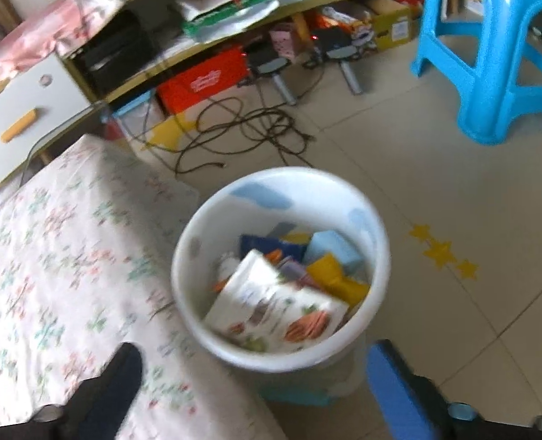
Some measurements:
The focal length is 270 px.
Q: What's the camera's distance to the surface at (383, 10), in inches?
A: around 29.4 in
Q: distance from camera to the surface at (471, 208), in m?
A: around 0.538 m
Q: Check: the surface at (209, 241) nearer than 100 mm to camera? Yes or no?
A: no
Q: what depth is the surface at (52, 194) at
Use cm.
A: around 33.1 cm
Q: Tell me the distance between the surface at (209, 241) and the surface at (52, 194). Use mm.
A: around 229 mm
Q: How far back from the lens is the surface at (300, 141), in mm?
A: around 701 mm
